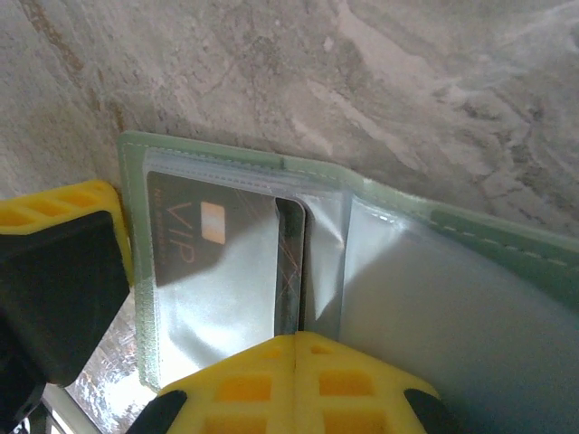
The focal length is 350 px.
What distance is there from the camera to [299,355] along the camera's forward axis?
77 mm

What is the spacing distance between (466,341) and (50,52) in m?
0.171

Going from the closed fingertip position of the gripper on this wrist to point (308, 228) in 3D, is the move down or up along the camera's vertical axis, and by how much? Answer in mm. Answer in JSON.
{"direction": "up", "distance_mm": 33}

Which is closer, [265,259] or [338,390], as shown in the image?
[338,390]

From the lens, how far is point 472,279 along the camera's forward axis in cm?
7.1

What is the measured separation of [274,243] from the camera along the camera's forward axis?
93 mm

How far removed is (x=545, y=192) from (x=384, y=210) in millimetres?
30

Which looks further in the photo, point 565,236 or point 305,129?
point 305,129

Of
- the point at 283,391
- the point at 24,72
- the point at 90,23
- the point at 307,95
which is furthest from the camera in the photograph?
the point at 24,72

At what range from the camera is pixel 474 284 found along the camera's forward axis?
0.233 ft

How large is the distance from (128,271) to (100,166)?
0.045m

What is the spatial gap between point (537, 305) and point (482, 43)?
0.050 meters

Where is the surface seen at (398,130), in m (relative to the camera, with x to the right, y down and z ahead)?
(0.023, -0.019, 0.076)

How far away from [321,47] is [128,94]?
0.240ft

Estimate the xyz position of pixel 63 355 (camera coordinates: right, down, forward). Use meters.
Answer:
(-0.068, 0.041, 0.105)

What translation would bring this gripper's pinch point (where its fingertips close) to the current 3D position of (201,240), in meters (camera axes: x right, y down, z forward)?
(-0.028, -0.029, 0.014)

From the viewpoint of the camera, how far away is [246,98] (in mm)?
95

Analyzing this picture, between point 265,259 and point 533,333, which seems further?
point 265,259

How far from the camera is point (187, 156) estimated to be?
0.347 ft

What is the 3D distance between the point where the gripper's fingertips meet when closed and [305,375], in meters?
0.025

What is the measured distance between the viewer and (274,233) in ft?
0.304

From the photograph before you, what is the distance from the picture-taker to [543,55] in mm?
61

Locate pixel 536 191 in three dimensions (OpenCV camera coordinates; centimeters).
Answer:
(4.6, -0.5, 6.6)

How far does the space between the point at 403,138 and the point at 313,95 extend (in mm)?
24

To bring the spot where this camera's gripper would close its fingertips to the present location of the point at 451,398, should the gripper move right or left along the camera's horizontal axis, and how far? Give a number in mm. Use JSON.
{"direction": "right", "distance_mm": 35}

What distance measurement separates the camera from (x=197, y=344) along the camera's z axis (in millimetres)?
120

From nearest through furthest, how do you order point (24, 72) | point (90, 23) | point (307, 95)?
point (307, 95) → point (90, 23) → point (24, 72)
